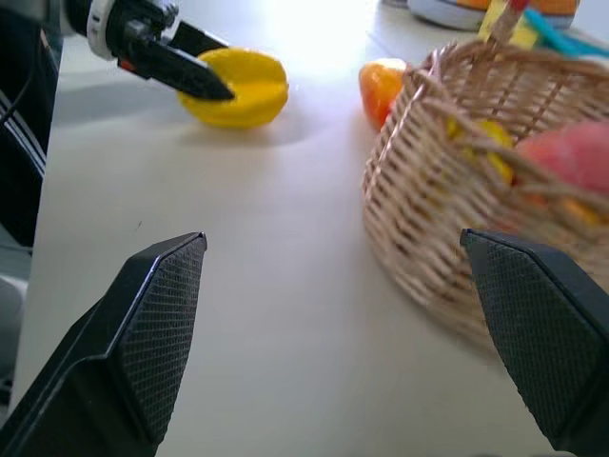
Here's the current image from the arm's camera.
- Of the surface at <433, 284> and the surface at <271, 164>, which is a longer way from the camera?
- The surface at <271, 164>
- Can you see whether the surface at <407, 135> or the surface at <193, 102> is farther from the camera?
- The surface at <193, 102>
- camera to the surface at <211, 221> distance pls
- 0.258 meters
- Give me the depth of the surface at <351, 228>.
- 0.265 meters
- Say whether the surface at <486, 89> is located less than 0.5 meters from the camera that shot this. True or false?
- True
